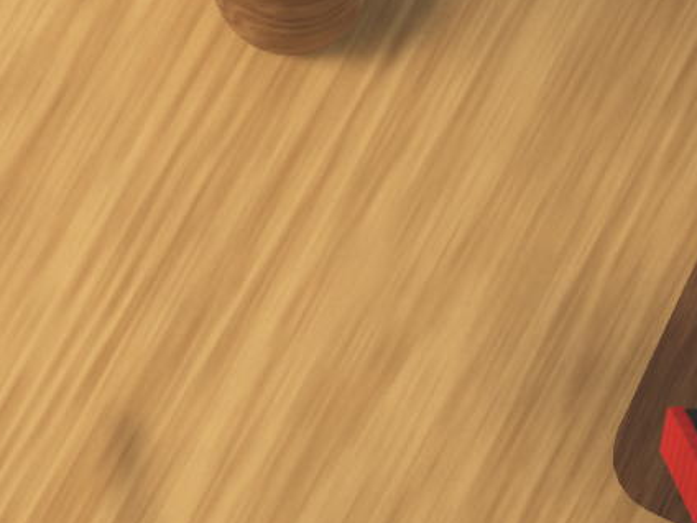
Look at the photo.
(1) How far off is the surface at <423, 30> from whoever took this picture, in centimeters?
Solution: Approximately 17.9 centimeters.
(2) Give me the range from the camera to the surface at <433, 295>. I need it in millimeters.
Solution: Approximately 180 millimeters.
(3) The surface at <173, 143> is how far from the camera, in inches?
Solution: Approximately 6.9 inches.
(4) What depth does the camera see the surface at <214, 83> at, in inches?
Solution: Approximately 7.0 inches.
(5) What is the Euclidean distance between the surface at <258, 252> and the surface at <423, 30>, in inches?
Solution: Approximately 2.4 inches.
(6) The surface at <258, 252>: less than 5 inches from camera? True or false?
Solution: False.
